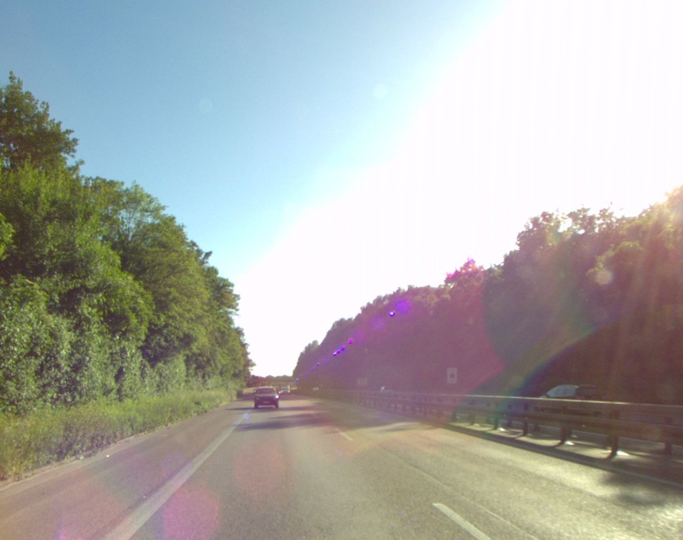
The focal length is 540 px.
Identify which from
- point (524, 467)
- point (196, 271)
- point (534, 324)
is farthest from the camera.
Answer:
point (534, 324)

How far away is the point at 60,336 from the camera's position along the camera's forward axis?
1724cm

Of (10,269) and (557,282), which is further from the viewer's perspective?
(557,282)

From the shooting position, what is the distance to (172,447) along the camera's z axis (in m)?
14.2

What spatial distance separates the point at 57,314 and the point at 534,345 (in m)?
39.8

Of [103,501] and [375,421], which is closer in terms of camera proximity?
[103,501]

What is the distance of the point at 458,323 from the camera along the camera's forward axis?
2599 inches

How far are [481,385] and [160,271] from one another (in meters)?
38.0

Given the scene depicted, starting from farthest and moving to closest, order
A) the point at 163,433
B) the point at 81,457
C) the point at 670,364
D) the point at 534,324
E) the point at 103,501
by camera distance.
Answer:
the point at 534,324, the point at 670,364, the point at 163,433, the point at 81,457, the point at 103,501

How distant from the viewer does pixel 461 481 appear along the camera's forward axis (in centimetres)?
881

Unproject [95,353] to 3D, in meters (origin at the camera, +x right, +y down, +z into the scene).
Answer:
(-9.97, 3.25, 20.63)

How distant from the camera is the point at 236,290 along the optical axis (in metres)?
64.5

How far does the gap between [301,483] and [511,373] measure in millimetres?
49143

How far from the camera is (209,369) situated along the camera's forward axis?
66.0 m

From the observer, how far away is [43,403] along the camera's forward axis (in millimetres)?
16645

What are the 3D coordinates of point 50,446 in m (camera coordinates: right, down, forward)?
(-5.95, 3.49, 9.93)

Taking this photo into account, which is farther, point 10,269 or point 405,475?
point 10,269

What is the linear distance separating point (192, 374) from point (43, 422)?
137 feet

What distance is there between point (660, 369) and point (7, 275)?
37.2m

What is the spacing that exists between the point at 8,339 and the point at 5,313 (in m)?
0.74

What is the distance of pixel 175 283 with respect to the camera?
3787 cm

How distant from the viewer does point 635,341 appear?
35116mm

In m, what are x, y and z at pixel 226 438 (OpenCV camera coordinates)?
(-3.71, 5.29, 16.30)
